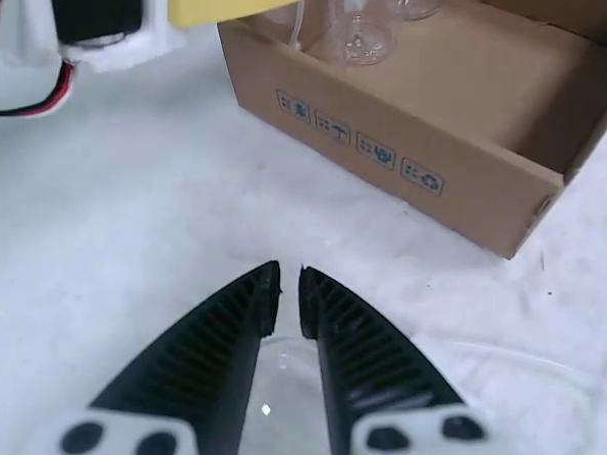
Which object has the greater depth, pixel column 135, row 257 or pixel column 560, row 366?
Pixel column 135, row 257.
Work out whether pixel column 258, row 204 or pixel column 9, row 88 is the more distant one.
Pixel column 9, row 88.
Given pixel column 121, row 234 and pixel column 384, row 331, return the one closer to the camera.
Pixel column 384, row 331.
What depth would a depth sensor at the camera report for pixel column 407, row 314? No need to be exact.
~20 cm.
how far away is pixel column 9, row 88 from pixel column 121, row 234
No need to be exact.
~15 cm.
